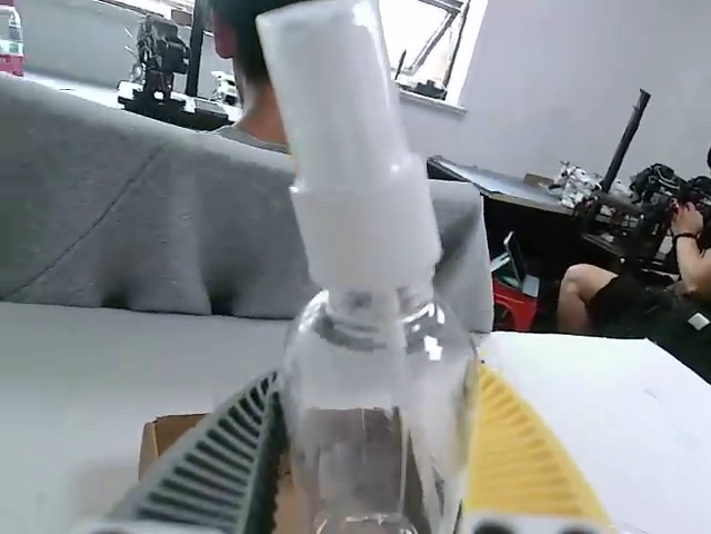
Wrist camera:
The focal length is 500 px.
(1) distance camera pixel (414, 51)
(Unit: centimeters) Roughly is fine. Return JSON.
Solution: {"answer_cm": 284}
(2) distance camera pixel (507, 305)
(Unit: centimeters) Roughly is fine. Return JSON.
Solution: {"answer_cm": 203}
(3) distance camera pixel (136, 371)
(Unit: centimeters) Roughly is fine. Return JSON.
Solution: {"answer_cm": 40}
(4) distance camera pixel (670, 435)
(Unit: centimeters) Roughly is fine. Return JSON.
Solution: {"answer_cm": 49}
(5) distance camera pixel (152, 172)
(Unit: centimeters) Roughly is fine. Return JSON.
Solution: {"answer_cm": 40}
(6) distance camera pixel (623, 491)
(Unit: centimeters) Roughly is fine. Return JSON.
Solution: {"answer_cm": 40}
